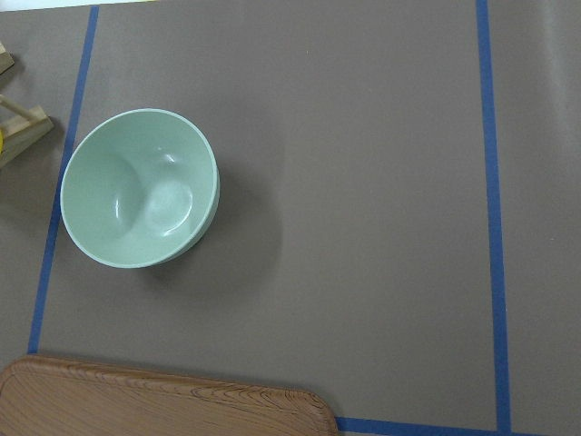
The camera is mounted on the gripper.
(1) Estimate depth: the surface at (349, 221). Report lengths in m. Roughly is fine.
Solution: About 0.37 m.
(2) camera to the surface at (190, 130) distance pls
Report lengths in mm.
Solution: About 352 mm.
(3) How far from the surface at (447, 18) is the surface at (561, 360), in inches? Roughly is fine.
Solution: About 12 in.
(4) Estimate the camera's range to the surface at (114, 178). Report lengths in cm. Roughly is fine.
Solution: About 38 cm.
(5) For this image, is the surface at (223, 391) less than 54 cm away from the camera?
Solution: Yep.
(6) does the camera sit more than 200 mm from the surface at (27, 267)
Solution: Yep.
